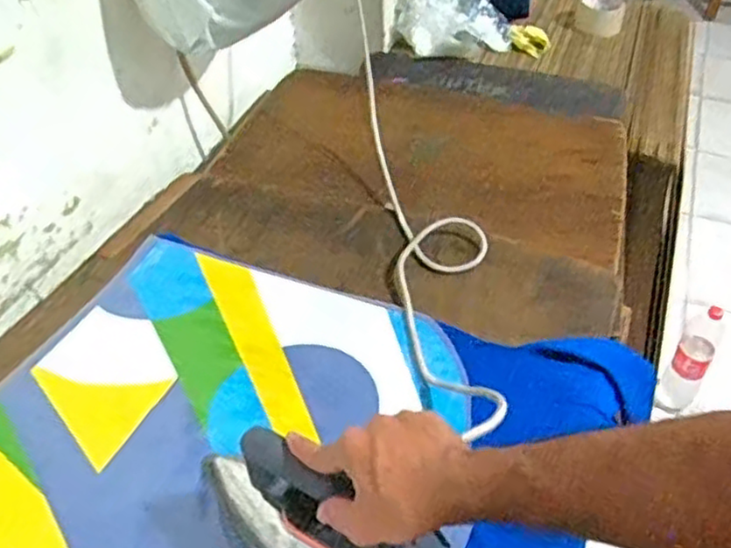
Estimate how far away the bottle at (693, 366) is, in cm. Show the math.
Edge pixels: (716, 305), (666, 412)
Real size ≈ 27.4 cm
Apparent size = √((716 − 666)² + (412 − 305)²) = 118 px
Focal length ≈ 690 px
Distance = focal length × real size ÷ apparent size = 690 × 27.4 ÷ 118 = 160.2 cm
